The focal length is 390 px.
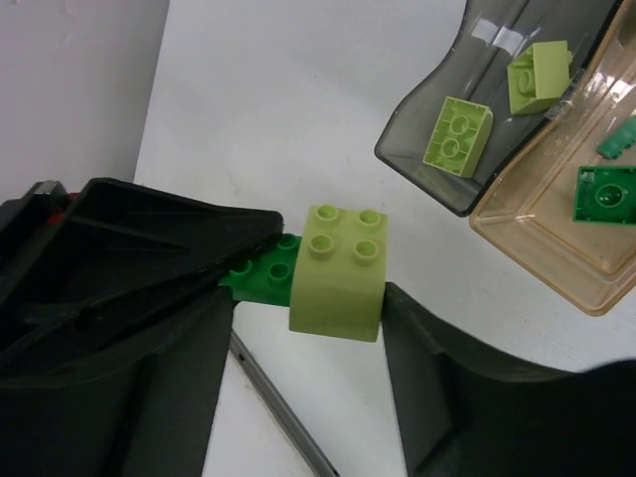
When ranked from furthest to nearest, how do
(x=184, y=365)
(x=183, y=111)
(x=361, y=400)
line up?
1. (x=183, y=111)
2. (x=361, y=400)
3. (x=184, y=365)

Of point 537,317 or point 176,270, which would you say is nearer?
point 176,270

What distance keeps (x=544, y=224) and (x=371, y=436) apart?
0.246 metres

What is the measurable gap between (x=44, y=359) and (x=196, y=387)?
0.053 meters

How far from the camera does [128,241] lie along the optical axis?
15.4 cm

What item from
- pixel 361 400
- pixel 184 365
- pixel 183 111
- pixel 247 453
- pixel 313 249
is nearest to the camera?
pixel 184 365

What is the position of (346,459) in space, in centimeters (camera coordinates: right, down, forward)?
(2.7, 21.9, 39.2)

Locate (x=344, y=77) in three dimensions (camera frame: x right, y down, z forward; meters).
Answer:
(0.022, -0.150, 0.357)

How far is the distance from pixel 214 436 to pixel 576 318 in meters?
0.506

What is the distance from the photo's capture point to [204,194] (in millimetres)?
536

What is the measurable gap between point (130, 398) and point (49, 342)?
70 mm

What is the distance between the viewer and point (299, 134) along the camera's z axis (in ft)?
1.319

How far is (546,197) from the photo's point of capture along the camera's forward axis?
0.253 metres

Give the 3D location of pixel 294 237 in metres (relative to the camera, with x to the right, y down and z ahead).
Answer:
(-0.011, -0.002, 0.168)

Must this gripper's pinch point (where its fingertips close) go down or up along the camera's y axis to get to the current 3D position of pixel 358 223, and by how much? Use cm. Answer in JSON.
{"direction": "up", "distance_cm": 2.6}

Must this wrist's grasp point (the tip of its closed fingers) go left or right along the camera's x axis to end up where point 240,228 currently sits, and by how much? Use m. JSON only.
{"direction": "left", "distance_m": 0.028}

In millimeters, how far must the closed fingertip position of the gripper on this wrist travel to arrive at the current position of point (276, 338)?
320

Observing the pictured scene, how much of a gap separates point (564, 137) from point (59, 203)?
0.899ft

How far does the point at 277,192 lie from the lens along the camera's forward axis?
0.432 meters

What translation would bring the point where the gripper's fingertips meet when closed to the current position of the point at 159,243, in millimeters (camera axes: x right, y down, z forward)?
(-58, -18, 5)

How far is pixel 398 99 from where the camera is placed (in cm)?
32.1

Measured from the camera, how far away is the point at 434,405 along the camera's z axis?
0.249ft

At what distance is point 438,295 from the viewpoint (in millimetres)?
310

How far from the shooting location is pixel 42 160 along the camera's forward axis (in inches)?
26.03

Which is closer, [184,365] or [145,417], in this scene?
[145,417]

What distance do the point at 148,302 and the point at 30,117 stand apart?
2.158 feet

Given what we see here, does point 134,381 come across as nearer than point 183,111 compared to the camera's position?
Yes
